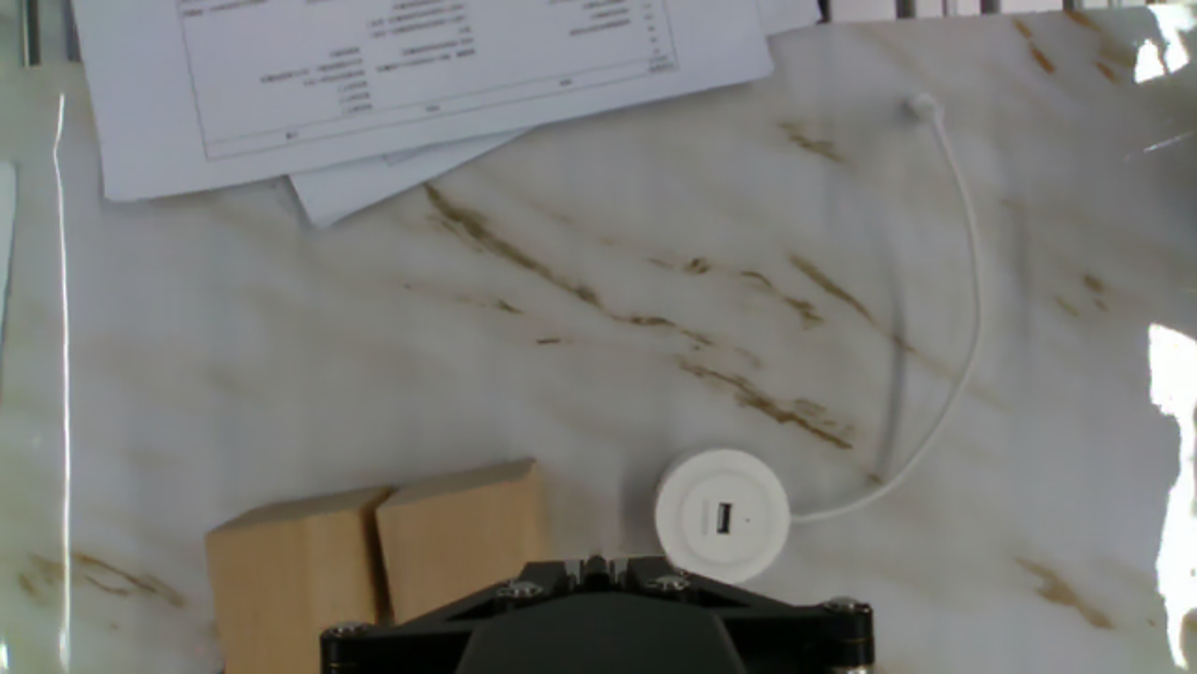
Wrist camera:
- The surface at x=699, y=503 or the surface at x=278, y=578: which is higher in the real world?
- the surface at x=278, y=578
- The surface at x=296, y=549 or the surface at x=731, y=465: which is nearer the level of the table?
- the surface at x=731, y=465
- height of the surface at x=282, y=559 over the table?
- 6.1 centimeters
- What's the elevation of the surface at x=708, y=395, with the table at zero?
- 0.0 centimeters
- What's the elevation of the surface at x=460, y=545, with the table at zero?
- 5.9 centimeters
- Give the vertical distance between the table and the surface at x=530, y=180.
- 0.0 centimeters
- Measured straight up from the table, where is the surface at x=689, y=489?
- 1.9 centimeters
